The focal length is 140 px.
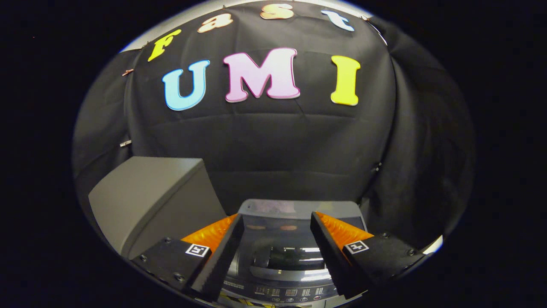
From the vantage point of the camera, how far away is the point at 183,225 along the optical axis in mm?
196

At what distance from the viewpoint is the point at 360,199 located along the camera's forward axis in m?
0.88

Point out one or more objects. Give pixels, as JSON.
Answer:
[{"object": "washing machine", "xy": [286, 261]}, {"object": "control panel", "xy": [286, 293]}, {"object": "grey box", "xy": [149, 200]}]

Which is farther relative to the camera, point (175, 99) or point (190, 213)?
point (175, 99)

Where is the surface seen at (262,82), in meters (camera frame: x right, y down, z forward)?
(-0.064, -0.403, 0.546)

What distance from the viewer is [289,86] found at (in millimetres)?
553

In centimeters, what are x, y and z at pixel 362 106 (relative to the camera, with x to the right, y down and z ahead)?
(44.7, -31.7, 58.0)

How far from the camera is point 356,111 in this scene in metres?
0.59

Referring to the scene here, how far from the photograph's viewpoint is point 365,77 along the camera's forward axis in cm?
49.5

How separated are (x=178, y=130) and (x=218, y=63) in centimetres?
47.7

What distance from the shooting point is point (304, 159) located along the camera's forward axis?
0.73m

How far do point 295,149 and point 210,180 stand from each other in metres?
0.55

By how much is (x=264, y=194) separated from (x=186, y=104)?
0.77 meters

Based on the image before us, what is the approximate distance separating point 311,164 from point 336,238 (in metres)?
0.67

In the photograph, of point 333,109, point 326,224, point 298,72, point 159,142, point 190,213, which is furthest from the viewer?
point 159,142

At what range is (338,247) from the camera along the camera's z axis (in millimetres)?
73

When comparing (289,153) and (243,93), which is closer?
(243,93)

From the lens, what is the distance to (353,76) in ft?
1.65
